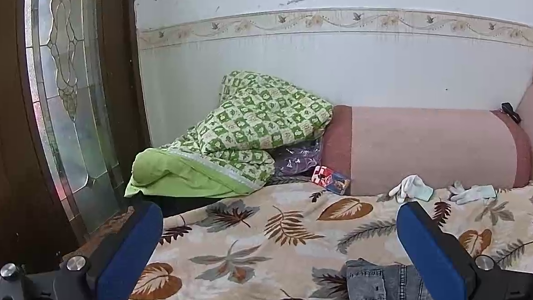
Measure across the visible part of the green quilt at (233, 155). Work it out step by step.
Real size ≈ 28.4 cm
Endpoints: (202, 121), (261, 186)
Apparent size = √((261 − 202)² + (186 − 121)²) = 88 px
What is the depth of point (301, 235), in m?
0.66
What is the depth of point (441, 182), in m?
0.77
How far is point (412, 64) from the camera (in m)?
0.99
